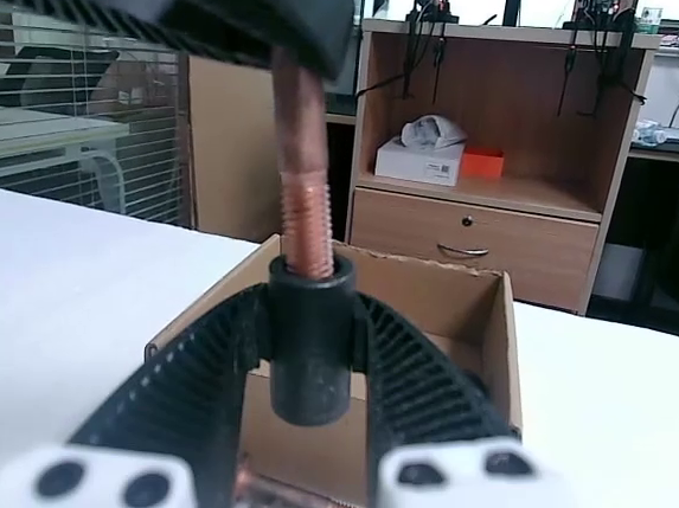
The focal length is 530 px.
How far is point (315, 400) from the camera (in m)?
0.123
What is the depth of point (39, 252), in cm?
41.2
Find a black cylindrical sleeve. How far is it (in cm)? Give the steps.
Location: (311, 349)
Opposite edges: (272, 341), (351, 340)
Span in the image = sqrt((351 - 272)^2 + (341 - 340)^2) = 79 px
Actual span: about 1.8 cm
Depth = focal length * actual span / span in the image = 530 * 1.8 / 79 = 12.1 cm
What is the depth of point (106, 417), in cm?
8.5
